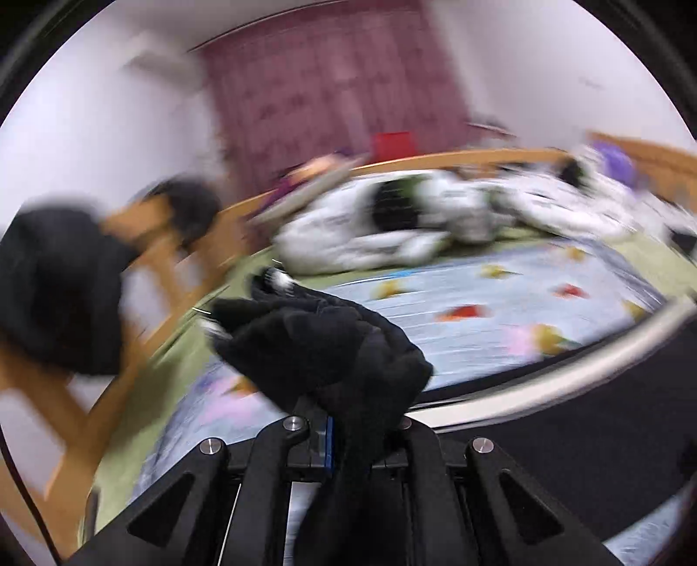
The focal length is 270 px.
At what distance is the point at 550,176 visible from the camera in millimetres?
805

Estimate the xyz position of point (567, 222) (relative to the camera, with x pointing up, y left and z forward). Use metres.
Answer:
(0.238, -0.666, 0.562)

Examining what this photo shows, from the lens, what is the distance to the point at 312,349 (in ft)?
0.337

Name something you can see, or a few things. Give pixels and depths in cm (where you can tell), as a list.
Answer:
- pants (314, 344): 10.3 cm
- dark garment (57, 283)

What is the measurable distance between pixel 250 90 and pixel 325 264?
7.675 feet

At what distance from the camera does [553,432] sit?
7.66 inches

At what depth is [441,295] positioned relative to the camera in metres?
0.510

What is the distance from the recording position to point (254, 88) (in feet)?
5.951

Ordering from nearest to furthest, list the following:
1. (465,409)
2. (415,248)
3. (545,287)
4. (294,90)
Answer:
1. (465,409)
2. (545,287)
3. (415,248)
4. (294,90)

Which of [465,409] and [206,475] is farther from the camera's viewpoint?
[465,409]

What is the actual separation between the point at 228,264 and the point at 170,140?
70.27 inches

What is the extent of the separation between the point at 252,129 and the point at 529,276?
2.467 m

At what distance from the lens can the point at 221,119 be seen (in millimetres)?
1946

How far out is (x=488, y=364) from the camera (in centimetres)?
32.9

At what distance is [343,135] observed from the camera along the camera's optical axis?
2.001 meters

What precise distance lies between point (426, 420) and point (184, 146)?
8.983ft

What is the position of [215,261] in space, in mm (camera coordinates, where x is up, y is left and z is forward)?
(160, 490, 939)

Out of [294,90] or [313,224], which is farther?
[294,90]
